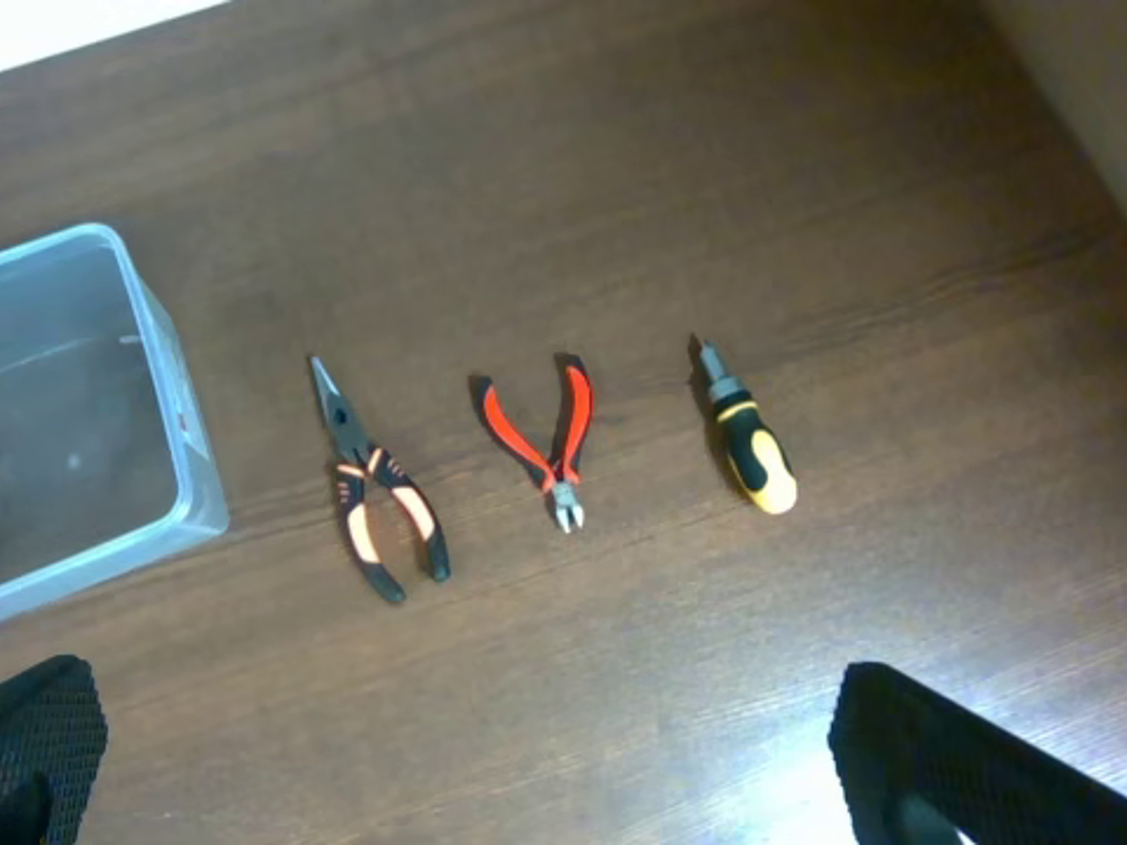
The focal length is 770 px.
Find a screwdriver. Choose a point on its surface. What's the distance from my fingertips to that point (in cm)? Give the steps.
Where the fingertips would meet: at (463, 700), depth ≈ 9.5 cm
Screwdriver: at (757, 456), depth ≈ 45.5 cm
Ahead = object depth - fingertip depth = 45.5 - 9.5 = 36.0 cm
Right of the fingertips ≈ 17.5 cm
Down from the fingertips ≈ -1.3 cm
Distance = √(ahead² + right² + down²) = √(36.0² + 17.5² + (-1.3)²) = 40.0 cm
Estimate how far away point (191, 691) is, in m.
0.452
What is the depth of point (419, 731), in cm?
44.1
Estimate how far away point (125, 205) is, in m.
0.551
